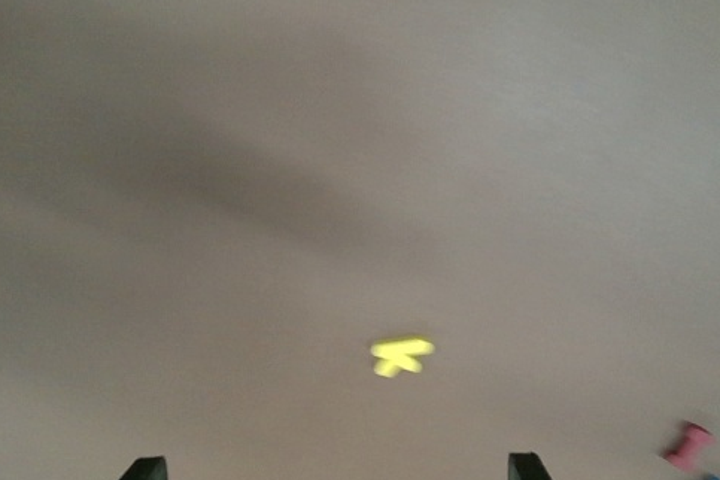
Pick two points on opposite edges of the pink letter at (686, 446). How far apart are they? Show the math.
Physical size ≈ 3.4 cm
Edges: (674, 466), (700, 426)
Size in pixels = √((700 − 674)² + (466 − 426)²) = 48 px
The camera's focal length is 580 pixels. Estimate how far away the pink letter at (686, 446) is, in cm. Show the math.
Distance = focal length × physical size ÷ size in pixels = 580 × 3.4 ÷ 48 = 41.1 cm
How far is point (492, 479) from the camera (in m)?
0.403
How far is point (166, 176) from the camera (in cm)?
33.8
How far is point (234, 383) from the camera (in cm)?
38.1
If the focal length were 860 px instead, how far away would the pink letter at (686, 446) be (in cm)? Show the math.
Distance = focal length × physical size ÷ size in pixels = 860 × 3.4 ÷ 48 = 60.9 cm
